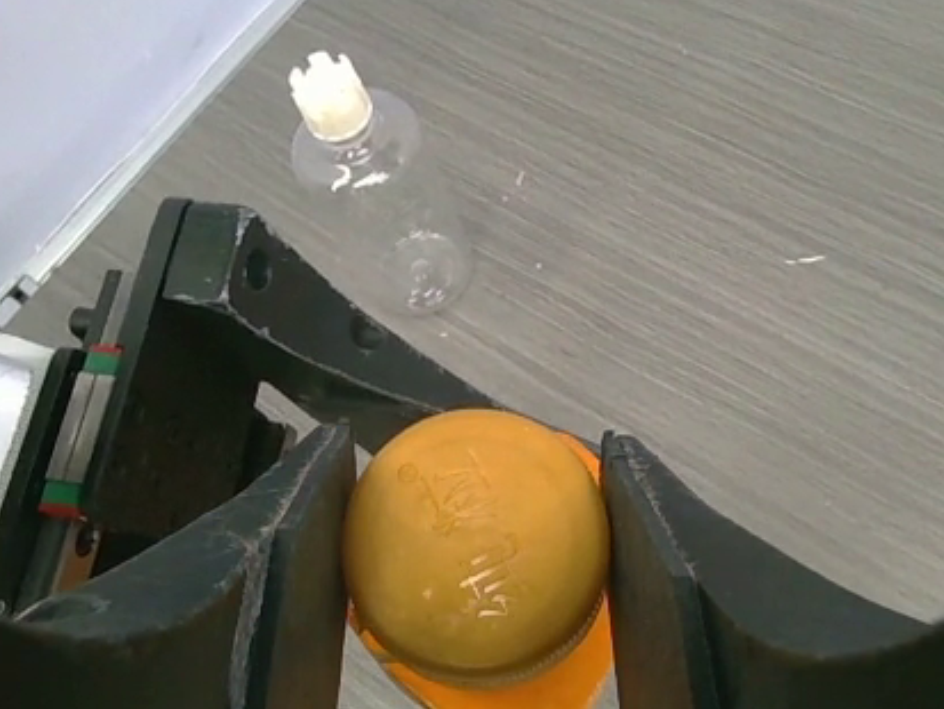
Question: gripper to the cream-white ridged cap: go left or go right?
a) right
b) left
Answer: b

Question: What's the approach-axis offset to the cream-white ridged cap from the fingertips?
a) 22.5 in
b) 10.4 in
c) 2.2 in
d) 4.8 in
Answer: b

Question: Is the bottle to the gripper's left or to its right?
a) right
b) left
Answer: b

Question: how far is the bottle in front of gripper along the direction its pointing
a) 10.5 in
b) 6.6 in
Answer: a

